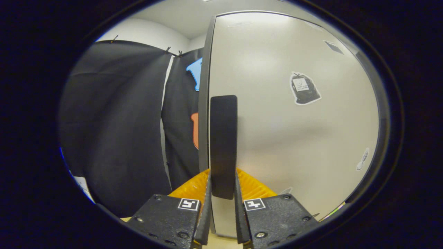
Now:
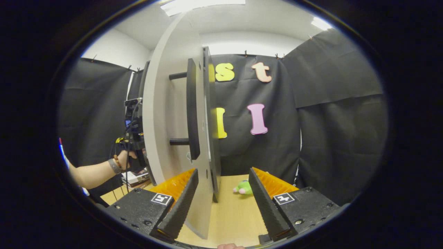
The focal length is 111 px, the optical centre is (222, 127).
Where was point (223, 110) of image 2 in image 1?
hidden
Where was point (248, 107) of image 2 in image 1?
hidden
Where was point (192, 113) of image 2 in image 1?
moved
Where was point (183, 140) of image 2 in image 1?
moved
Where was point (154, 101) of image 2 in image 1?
moved
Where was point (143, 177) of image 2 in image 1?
hidden
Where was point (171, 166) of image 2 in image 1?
moved
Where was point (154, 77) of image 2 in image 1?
moved
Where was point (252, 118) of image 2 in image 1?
hidden
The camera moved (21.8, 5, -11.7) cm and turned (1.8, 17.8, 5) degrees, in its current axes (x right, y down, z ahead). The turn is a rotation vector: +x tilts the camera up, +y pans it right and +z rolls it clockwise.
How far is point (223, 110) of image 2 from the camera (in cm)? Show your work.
Match in image 1: hidden, so can't triangulate
Estimated depth ~ 97.0 cm
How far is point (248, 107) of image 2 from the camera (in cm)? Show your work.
Match in image 1: hidden, so can't triangulate
Estimated depth ~ 93.3 cm
